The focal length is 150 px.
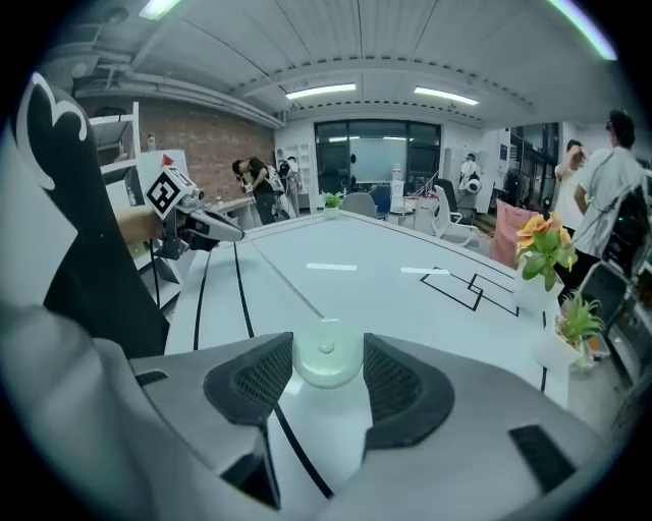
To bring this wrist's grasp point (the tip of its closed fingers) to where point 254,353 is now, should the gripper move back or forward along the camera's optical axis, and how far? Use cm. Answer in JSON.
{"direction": "back", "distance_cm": 3.4}

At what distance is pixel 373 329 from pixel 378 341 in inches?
3.35

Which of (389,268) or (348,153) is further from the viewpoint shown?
(348,153)

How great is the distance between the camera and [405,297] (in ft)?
0.683

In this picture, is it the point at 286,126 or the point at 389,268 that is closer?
the point at 389,268

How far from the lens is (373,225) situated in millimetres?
497

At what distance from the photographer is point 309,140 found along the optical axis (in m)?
3.648

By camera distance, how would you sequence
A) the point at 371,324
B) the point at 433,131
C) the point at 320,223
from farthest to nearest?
the point at 433,131 > the point at 320,223 > the point at 371,324

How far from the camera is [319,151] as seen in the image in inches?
154.22

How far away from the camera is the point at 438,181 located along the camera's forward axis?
1.728 metres

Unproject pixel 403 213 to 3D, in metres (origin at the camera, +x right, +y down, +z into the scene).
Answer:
(1.103, -0.670, 2.061)

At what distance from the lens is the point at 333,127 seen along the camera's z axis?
138.98 inches

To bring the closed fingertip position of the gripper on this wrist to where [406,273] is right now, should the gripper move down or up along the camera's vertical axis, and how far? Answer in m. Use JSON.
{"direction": "up", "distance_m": 0.028}

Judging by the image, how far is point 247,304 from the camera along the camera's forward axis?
21.0 centimetres

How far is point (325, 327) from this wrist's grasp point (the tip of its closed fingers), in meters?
0.010

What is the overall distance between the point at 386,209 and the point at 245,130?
136.84 inches

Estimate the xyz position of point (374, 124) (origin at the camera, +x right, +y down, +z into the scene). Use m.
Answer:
(1.267, -3.695, 3.327)

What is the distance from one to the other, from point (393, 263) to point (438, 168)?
5148 mm

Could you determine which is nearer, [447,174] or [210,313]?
[210,313]

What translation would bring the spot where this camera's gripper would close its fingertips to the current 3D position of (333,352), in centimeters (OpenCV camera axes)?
(1.1, 1.5, -0.4)

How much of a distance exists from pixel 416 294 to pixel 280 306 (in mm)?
200

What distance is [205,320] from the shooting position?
18.0 cm

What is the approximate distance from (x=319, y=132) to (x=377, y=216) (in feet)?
11.681

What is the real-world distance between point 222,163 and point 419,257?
3.414 metres

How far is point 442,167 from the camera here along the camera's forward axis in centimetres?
328.4

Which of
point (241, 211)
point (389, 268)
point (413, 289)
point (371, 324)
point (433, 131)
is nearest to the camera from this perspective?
point (371, 324)

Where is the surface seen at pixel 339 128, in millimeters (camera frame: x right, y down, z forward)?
(324, -3648, 3532)
